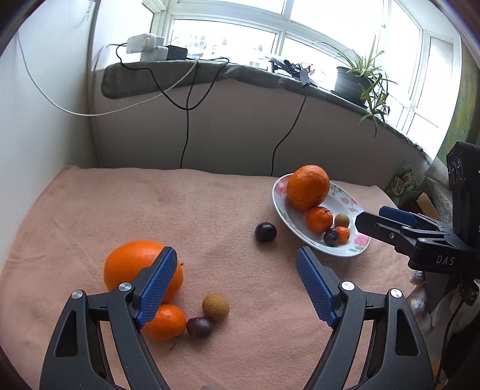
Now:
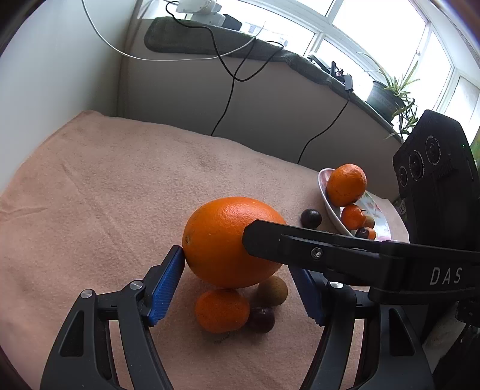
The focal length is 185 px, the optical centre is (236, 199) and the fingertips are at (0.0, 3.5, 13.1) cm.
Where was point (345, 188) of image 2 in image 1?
[301, 193]
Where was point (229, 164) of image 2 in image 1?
[184, 194]
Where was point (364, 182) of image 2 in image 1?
[323, 181]
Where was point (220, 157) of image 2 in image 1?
[175, 190]
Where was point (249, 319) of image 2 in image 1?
[186, 329]
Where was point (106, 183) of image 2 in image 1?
[84, 230]
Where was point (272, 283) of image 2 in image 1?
[211, 299]
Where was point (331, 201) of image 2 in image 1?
[294, 208]
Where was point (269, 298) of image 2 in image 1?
[208, 313]
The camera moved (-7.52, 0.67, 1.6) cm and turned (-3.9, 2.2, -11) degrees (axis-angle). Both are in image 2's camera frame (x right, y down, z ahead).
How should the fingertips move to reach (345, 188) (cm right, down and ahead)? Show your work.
Match in image 1: (301, 193)
Lens distortion: too large to triangulate
Estimated depth ≈ 23.7 cm
Right of the camera ≈ 15.9 cm
Down from the camera ≈ -1.6 cm
From the fingertips = (right, down, depth) - fingertips = (15.9, -1.6, 23.7) - (0.0, 3.5, 13.1) = (15.9, -5.1, 10.6) cm
Would closing now pinch that exact spot? no
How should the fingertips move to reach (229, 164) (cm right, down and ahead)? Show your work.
Match in image 1: (184, 194)
Lens distortion: small
Without the rotation = (184, 194) rotated by (3.9, -2.2, 11) degrees = (179, 171)
Disparity in x = 179 - 229 = -50 px
Pixels from centre = 179 - 236 = -57 px
Depth = (focal length · move right - pixels from centre · move ahead) / disparity = (185 · (-7.52) - (-57) · 1.6) / (-50) = (-1391.2 - (-91.2)) / (-50) = -1300 / (-50) = 26.0 cm
Right of the camera = (x - centre x) · depth / focal length = (229 - 236) · 26.0 / 185 = -1.0 cm
Down from the camera = (y - centre y) · depth / focal length = (164 - 199) · 26.0 / 185 = -4.9 cm
From the fingertips = (right, down, depth) - fingertips = (-1.0, -4.9, 26.0) - (0.0, 3.5, 13.1) = (-1.0, -8.4, 12.9) cm
Would closing now pinch that exact spot? no
